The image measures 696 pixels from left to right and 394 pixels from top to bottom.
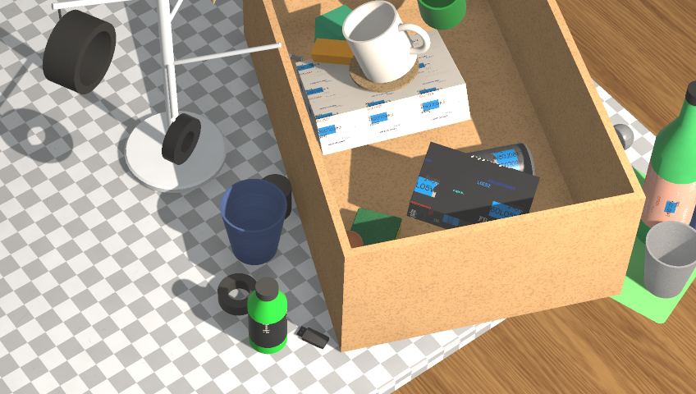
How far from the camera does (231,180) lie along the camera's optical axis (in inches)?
98.58

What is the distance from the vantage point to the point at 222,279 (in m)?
2.397

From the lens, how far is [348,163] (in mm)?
2523

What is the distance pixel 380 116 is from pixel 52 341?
54.3 cm

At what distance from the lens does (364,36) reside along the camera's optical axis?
95.84 inches

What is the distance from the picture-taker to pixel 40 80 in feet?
8.569

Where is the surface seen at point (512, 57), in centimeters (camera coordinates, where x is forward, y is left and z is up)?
(265.6, -25.2, 21.3)

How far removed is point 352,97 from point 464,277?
0.326m

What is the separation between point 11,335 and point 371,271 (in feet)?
1.679

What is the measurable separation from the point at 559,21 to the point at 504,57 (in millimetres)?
256

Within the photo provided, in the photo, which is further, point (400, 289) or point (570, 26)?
point (570, 26)

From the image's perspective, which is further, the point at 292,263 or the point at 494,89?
the point at 494,89

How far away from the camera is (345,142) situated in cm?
241.4

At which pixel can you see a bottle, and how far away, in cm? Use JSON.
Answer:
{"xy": [267, 317], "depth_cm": 225.7}

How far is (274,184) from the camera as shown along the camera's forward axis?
2436 mm

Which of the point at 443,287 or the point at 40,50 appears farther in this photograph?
the point at 40,50

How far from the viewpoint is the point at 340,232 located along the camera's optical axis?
2178 mm

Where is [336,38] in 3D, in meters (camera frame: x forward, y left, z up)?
(2.547, 0.018, 0.234)
